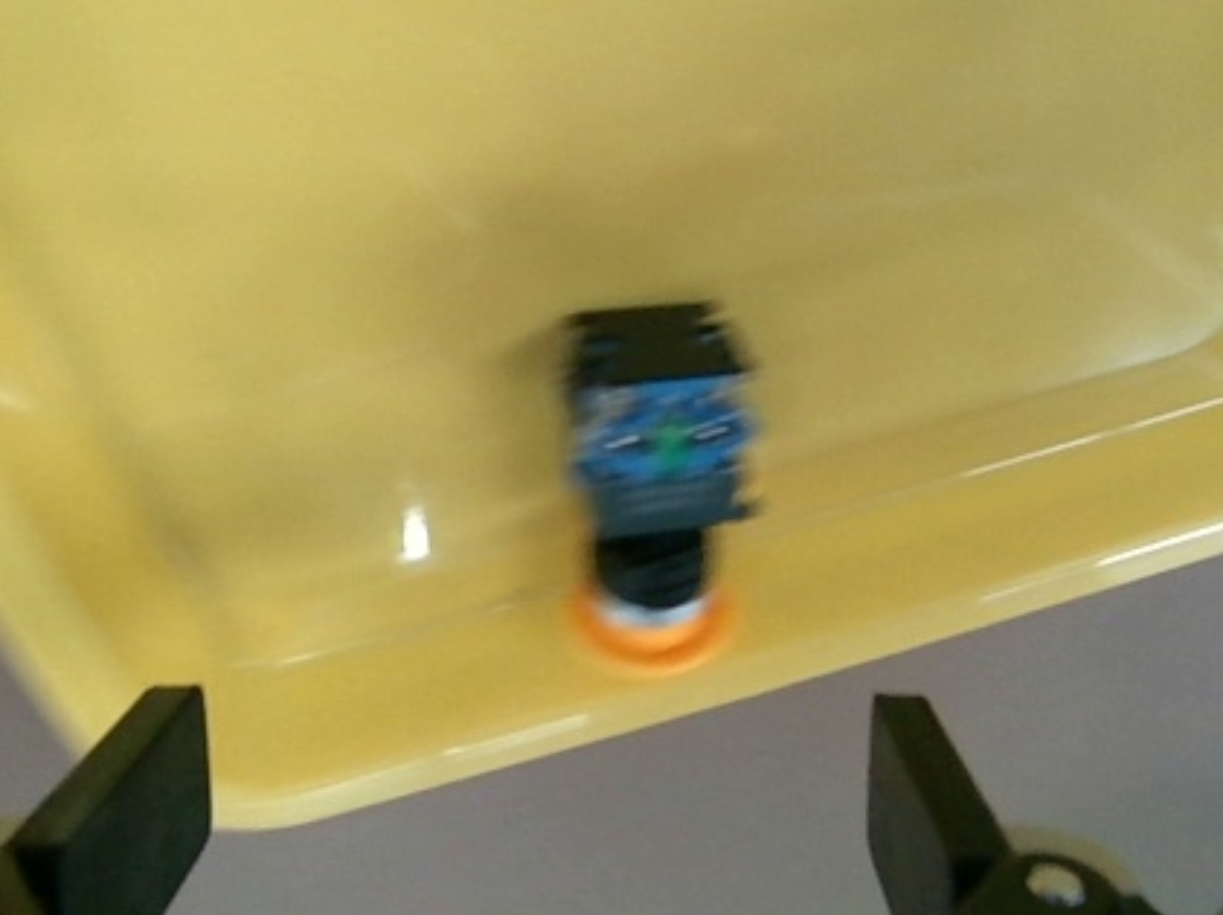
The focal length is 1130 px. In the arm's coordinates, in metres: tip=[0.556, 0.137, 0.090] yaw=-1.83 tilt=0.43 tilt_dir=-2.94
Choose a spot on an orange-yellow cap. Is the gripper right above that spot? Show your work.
Orange-yellow cap: pixel (620, 646)
Spot straight below the gripper: (483, 377)
Gap right in the picture ~ 0.025 m
Gap up in the picture ~ -0.064 m
Picture right, in the arm's axes = (cos(yaw), sin(yaw)) = (cos(-1.83), sin(-1.83)) = (-0.256, -0.967)
Picture up, in the arm's axes = (-sin(yaw), cos(yaw)) = (0.967, -0.256)
Move = gap right * picture right + gap up * picture up = 0.025 * (-0.256, -0.967) + (-0.064) * (0.967, -0.256) = (-0.068, -0.008) m
New position = tip + move = (0.556, 0.137) + (-0.068, -0.008) = (0.488, 0.129) m
Length of the move = sqrt((-0.068)**2 + (-0.008)**2) = 0.068 m
Lined up (within 0.02 m)? 0.068 >= 0.02, so no
